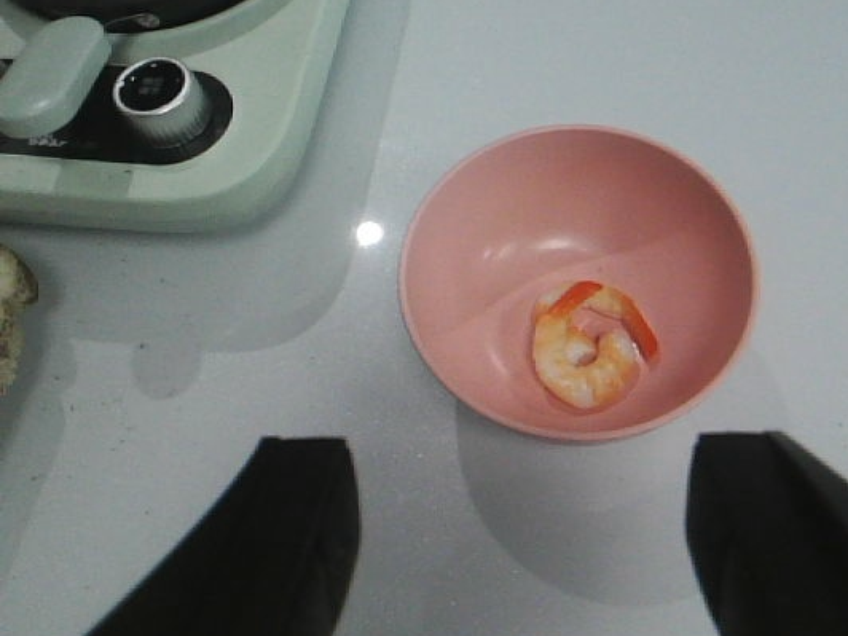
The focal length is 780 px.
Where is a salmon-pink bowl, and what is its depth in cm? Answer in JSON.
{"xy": [550, 208], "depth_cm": 34.1}
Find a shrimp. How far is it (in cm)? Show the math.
Location: (590, 372)
Edge pixels: (564, 291), (618, 399)
Apparent span = √((618 − 564)² + (399 − 291)²) = 121 px
True span ≈ 5.1 cm
Distance = focal length × true span ÷ apparent span = 780 × 5.1 ÷ 121 = 32.9 cm
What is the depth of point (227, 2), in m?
0.360
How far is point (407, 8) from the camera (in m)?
0.442
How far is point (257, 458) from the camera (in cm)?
10.4
